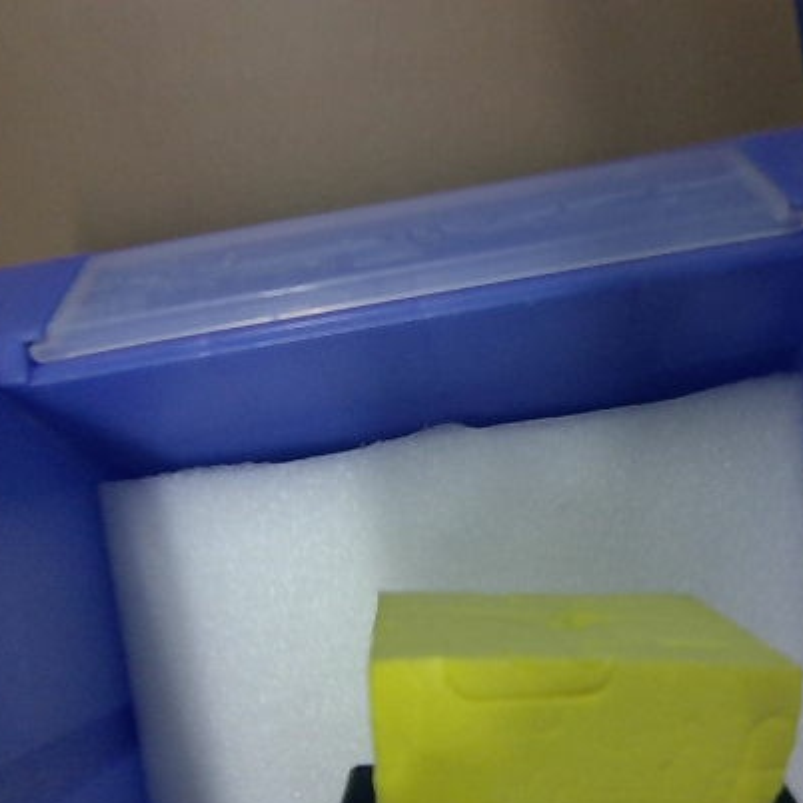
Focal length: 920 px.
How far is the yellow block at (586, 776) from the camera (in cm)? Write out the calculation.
True size ~ 5.8 cm
Edges: (374, 776), (784, 776)
Size in pixels = 784 - 374 = 410 px
Distance from the camera = focal length * true size / size in pixels = 920 * 5.8 / 410 = 13.0 cm
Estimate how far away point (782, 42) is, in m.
0.245
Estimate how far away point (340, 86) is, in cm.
25.0
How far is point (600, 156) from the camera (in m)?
0.248
